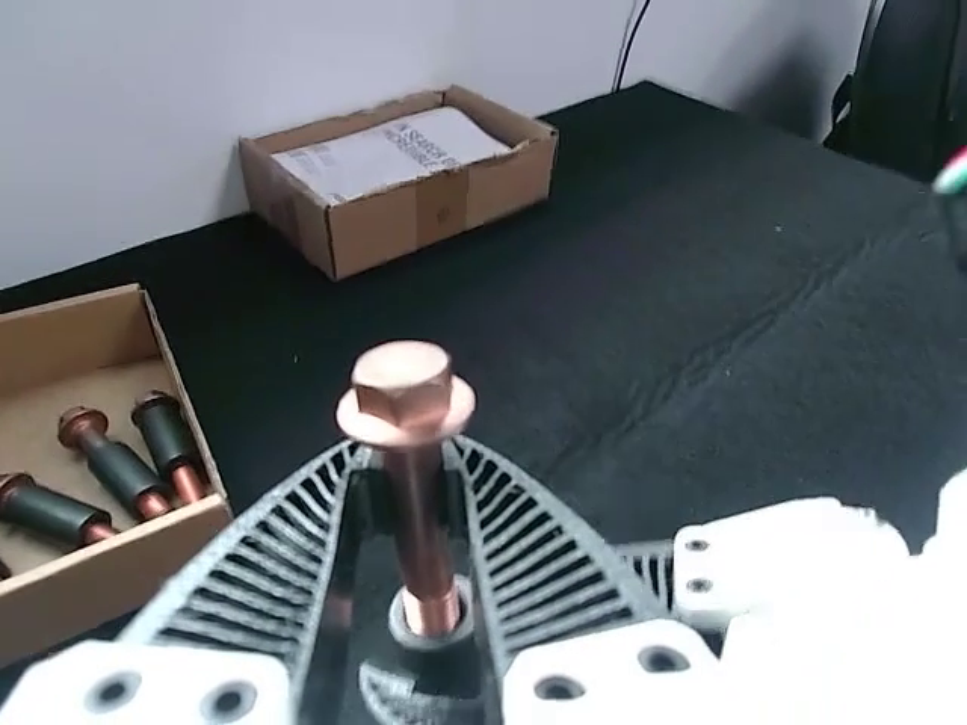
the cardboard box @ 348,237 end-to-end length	23.2 cm.
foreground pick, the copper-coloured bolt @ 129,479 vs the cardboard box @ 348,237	The copper-coloured bolt.
